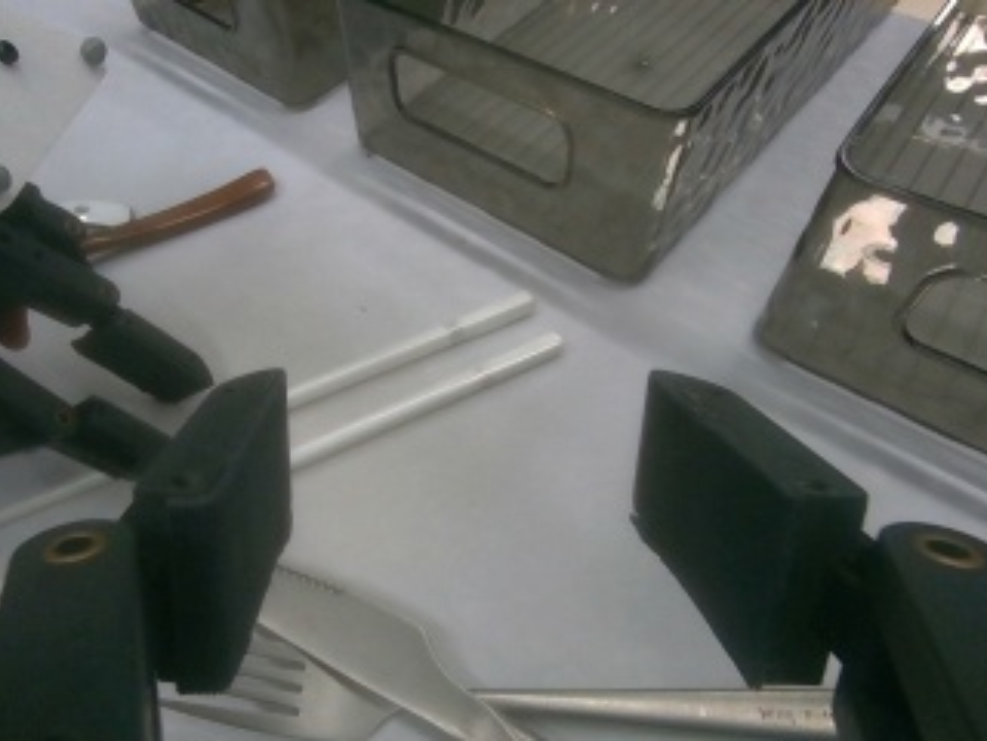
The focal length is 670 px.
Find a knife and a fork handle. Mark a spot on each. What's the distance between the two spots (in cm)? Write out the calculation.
Knife: pixel (353, 637), depth ≈ 18.4 cm
Fork handle: pixel (673, 705), depth ≈ 17.2 cm
Gap across the image ≈ 8.5 cm
Depth gap = 18.4 - 17.2 = 1.2 cm
Total distance = √(gap across the image² + depth gap²) = √(8.5² + 1.2²) = 8.6 cm
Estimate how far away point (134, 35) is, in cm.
39.1
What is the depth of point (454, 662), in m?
0.187
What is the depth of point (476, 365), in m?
0.242
